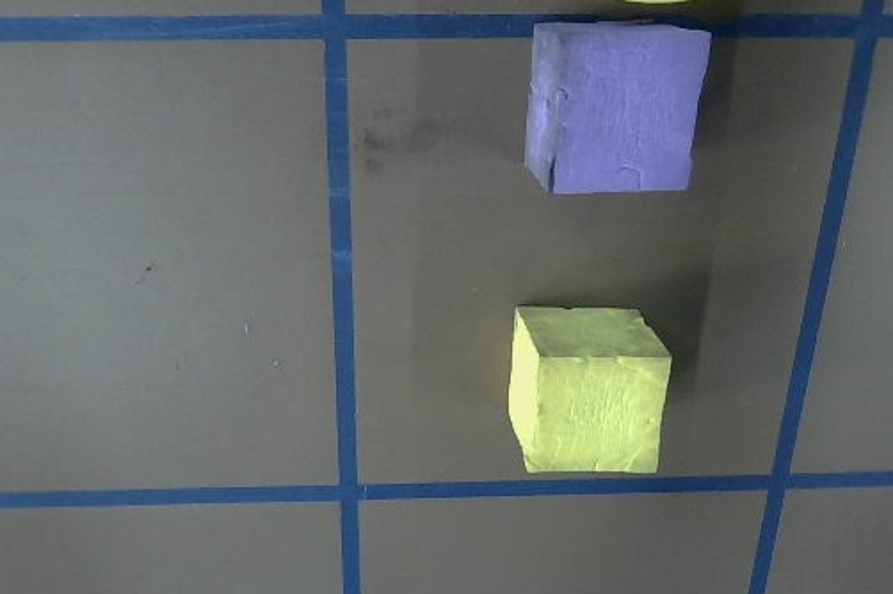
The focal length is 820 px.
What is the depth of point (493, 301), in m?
0.41
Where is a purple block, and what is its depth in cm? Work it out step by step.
Position in the image: (614, 91)
Endpoints: (618, 24), (618, 191)
Span in pixels = 191 - 24 = 167 px
True span ≈ 6.3 cm
Distance from the camera = focal length · true span / span in pixels = 820 · 6.3 / 167 = 30.9 cm
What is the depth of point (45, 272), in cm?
39.4
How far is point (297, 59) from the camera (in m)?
0.36
